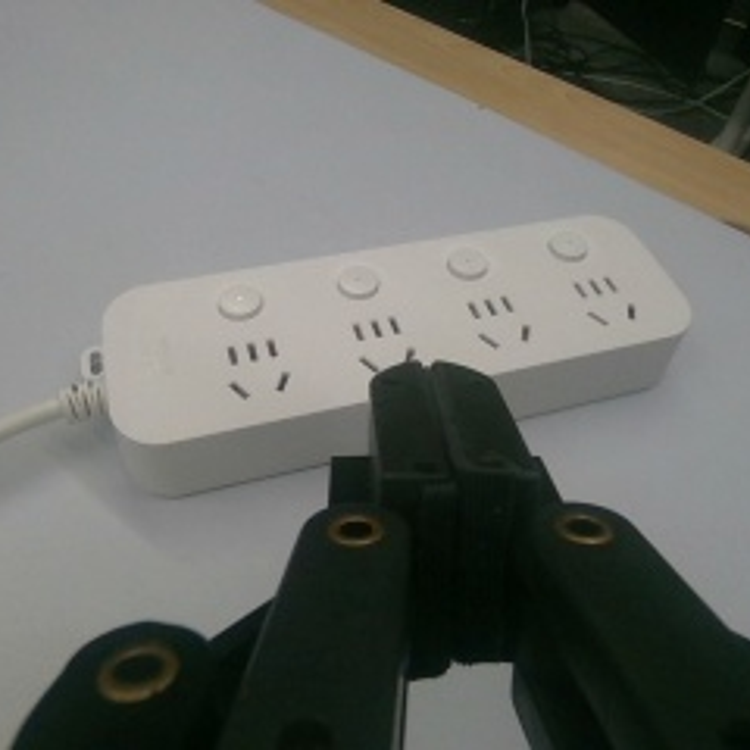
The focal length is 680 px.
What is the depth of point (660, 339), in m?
0.238
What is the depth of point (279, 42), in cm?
42.4
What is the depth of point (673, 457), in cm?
24.4
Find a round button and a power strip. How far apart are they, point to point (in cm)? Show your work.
Round button: at (239, 301), depth ≈ 23.4 cm
Power strip: at (245, 351), depth ≈ 22.3 cm
Offset in the image plane ≈ 1.8 cm
Depth offset = 23.4 - 22.3 = 1.1 cm
Distance = √(offset in the image plane² + depth offset²) = √(1.8² + 1.1²) = 2.1 cm
